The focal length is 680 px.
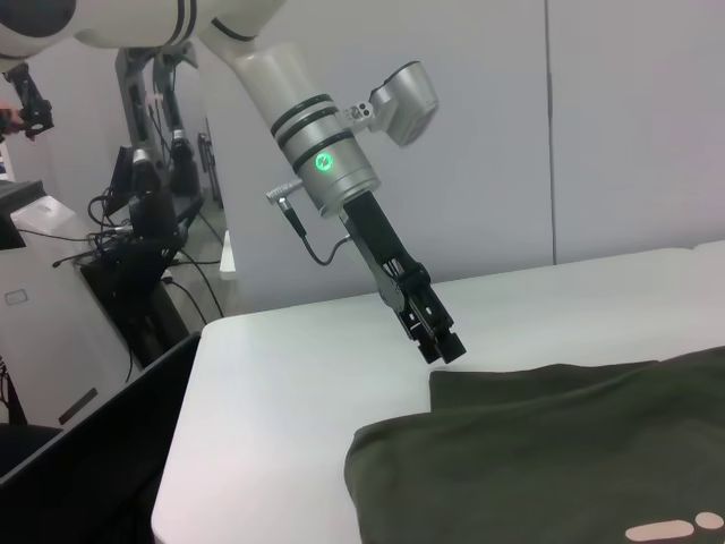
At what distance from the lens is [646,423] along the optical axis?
0.466 meters

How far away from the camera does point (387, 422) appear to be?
0.504m

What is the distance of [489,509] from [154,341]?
1.401 m

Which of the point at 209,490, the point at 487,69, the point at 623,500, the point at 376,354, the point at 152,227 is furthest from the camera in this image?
the point at 152,227

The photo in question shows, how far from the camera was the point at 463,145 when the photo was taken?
0.812 metres

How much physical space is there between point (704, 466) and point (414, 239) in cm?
47.9

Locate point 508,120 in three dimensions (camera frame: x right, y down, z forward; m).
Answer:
(0.163, -0.181, 0.808)

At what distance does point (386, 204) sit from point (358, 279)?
10.1 centimetres

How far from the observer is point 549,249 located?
865 millimetres

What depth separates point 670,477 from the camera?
0.411m

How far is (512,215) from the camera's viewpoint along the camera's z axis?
846 millimetres

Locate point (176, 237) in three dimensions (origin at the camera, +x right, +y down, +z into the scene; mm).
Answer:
(-406, -78, 1449)

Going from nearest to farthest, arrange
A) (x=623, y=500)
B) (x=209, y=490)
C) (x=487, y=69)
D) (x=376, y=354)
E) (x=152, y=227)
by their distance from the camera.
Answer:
(x=623, y=500)
(x=209, y=490)
(x=376, y=354)
(x=487, y=69)
(x=152, y=227)

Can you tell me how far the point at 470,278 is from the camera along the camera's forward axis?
2.824 ft

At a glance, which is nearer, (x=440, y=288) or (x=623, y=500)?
(x=623, y=500)

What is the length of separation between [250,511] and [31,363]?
1.359 metres

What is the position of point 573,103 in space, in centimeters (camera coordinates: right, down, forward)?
(24.0, -20.1, 81.1)

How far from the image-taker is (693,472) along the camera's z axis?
412 millimetres

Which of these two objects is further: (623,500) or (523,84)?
(523,84)

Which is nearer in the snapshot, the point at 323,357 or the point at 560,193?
the point at 323,357

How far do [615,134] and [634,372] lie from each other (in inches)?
15.76

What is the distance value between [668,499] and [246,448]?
29.5cm

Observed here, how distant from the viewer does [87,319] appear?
5.240ft
